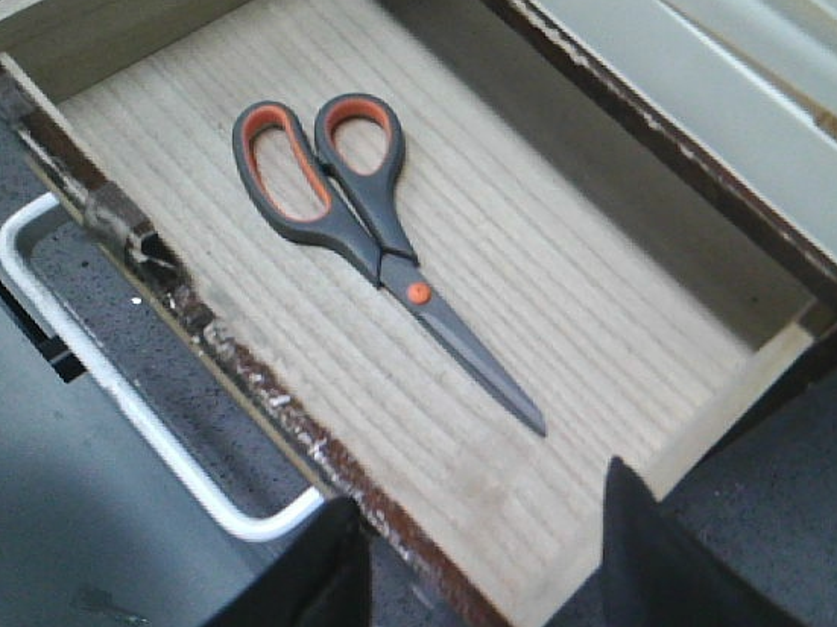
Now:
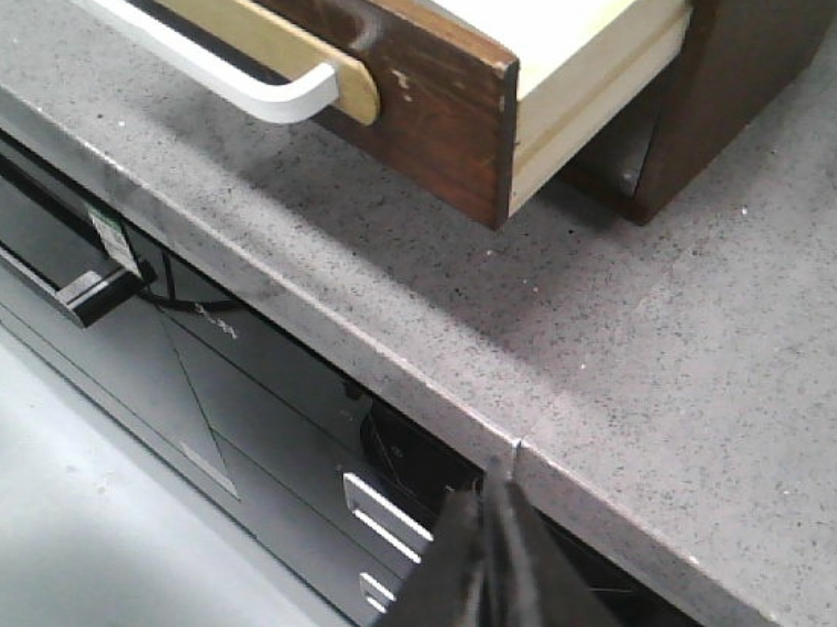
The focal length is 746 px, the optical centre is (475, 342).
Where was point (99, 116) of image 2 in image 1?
[84, 263]
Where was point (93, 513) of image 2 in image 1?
[77, 467]
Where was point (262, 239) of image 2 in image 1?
[245, 466]
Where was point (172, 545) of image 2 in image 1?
[153, 511]
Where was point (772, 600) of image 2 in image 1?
out of view
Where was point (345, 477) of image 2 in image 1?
hidden
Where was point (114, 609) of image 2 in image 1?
[91, 568]
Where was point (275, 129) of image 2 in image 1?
hidden
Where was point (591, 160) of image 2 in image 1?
hidden
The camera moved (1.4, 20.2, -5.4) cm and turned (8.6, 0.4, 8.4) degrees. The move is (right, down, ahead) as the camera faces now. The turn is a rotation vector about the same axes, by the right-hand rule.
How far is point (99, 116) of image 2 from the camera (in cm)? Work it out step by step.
Match in image 1: (84, 263)
Lens distortion: small
Without the rotation = (84, 263) rotated by (-8.6, -0.4, -8.4) degrees = (78, 433)
Shift in y = 433 − 116 = 317 px
Pixels from centre = 433 − 342 = 91 px
Depth = (focal length × move down − pixels from centre × move ahead) / shift = (746 × 20.2 − 91 × (-5.4)) / 317 = (15069.2 − (-491.4)) / 317 = 15560.6 / 317 = 49.1 cm
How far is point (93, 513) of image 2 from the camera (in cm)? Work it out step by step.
Match in image 1: (77, 467)
Lens distortion: small
Without the rotation = (77, 467) rotated by (-8.6, -0.4, -8.4) degrees = (85, 647)
Shift in y = 647 − 513 = 134 px
Pixels from centre = 647 − 342 = 305 px
Depth = (focal length × move down − pixels from centre × move ahead) / shift = (746 × 20.2 − 305 × (-5.4)) / 134 = (15069.2 − (-1647)) / 134 = 16716.2 / 134 = 124.7 cm
